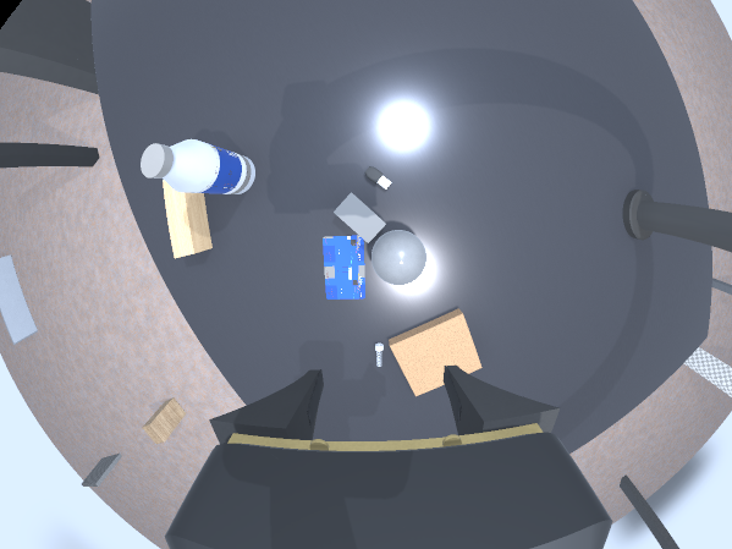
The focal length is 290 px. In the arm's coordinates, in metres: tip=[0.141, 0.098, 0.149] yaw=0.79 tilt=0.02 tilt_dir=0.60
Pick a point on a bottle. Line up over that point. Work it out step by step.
Bottle: at (198, 168)
Going straight down, the gripper lands at: (376, 269)
Offset right in the image: about -0.164 m
Offset up in the image: about 0.125 m
Image right, in the arm's axes = (cos(yaw), sin(yaw)) = (cos(0.79), sin(0.79)) = (0.704, 0.710)
Image up, in the arm's axes = (-sin(yaw), cos(yaw)) = (-0.710, 0.704)
Move = offset right * image right + offset up * image up = -0.164 * (0.704, 0.710) + 0.125 * (-0.710, 0.704) = (-0.204, -0.028) m
Target = tip + move = (0.141, 0.098) + (-0.204, -0.028) = (-0.063, 0.070) m
Distance to move = sqrt((-0.204)^2 + (-0.028)^2) = 0.206 m
Lined up already (within 0.02 m)? 0.206 >= 0.02, so no
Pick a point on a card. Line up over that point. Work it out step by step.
Card: at (344, 267)
Going straight down, the gripper lands at: (376, 269)
Offset right in the image: about -0.043 m
Offset up in the image: about -0.005 m
Image right, in the arm's axes = (cos(yaw), sin(yaw)) = (cos(0.79), sin(0.79)) = (0.704, 0.710)
Image up, in the arm's axes = (-sin(yaw), cos(yaw)) = (-0.710, 0.704)
Move = offset right * image right + offset up * image up = -0.043 * (0.704, 0.710) + (-0.005) * (-0.710, 0.704) = (-0.027, -0.034) m
Target = tip + move = (0.141, 0.098) + (-0.027, -0.034) = (0.114, 0.064) m
Distance to move = sqrt((-0.027)^2 + (-0.034)^2) = 0.043 m
Lined up already (within 0.02 m)? 0.043 >= 0.02, so no
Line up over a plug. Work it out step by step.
Plug: at (378, 177)
Going straight down, the gripper lands at: (376, 269)
Offset right in the image: about 0.005 m
Offset up in the image: about 0.108 m
Image right, in the arm's axes = (cos(yaw), sin(yaw)) = (cos(0.79), sin(0.79)) = (0.704, 0.710)
Image up, in the arm's axes = (-sin(yaw), cos(yaw)) = (-0.710, 0.704)
Move = offset right * image right + offset up * image up = 0.005 * (0.704, 0.710) + 0.108 * (-0.710, 0.704) = (-0.073, 0.080) m
Target = tip + move = (0.141, 0.098) + (-0.073, 0.080) = (0.068, 0.178) m
Distance to move = sqrt((-0.073)^2 + 0.080^2) = 0.108 m
Lined up already (within 0.02 m)? 0.108 >= 0.02, so no
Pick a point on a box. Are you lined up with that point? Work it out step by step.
Box: at (435, 351)
Going straight down, the gripper lands at: (376, 269)
Offset right in the image: about 0.079 m
Offset up in the image: about -0.125 m
Image right, in the arm's axes = (cos(yaw), sin(yaw)) = (cos(0.79), sin(0.79)) = (0.704, 0.710)
Image up, in the arm's axes = (-sin(yaw), cos(yaw)) = (-0.710, 0.704)
Move = offset right * image right + offset up * image up = 0.079 * (0.704, 0.710) + (-0.125) * (-0.710, 0.704) = (0.144, -0.032) m
Target = tip + move = (0.141, 0.098) + (0.144, -0.032) = (0.285, 0.066) m
Distance to move = sqrt(0.144^2 + (-0.032)^2) = 0.148 m
Lined up (within 0.02 m)? 0.148 >= 0.02, so no
